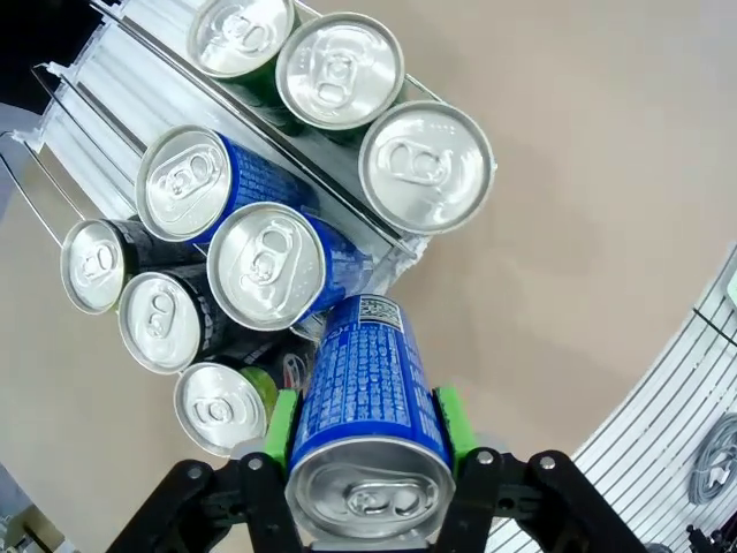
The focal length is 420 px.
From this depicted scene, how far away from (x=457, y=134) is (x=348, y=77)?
0.163 ft

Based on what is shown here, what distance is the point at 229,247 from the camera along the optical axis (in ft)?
0.520

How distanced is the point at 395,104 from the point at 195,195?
0.305 feet

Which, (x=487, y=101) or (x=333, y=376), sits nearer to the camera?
(x=333, y=376)

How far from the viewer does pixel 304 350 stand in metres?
0.255

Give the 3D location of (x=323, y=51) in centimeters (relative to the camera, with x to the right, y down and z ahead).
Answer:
(-2.0, -9.4, 15.3)

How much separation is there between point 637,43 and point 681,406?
452mm

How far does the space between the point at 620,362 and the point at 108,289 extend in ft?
1.217

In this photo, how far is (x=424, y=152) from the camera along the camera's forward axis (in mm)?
154

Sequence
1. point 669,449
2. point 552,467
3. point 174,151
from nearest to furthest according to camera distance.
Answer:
point 552,467 → point 174,151 → point 669,449

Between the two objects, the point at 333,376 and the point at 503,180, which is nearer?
the point at 333,376

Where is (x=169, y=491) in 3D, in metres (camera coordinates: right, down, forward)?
(-0.052, 0.055, 0.088)

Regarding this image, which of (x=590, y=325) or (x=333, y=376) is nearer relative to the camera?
(x=333, y=376)

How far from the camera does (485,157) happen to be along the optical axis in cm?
15.5

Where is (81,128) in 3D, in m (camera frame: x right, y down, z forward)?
(-0.273, -0.142, 0.305)

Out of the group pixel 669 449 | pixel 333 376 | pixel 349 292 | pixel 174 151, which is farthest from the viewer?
pixel 669 449

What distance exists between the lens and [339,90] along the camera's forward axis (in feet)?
0.509

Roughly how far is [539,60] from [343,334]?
266mm

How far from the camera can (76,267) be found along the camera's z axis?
0.633ft

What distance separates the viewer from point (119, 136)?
30.3 centimetres

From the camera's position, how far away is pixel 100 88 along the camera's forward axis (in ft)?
0.979

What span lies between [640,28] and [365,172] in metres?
0.319

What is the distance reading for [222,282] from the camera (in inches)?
6.28
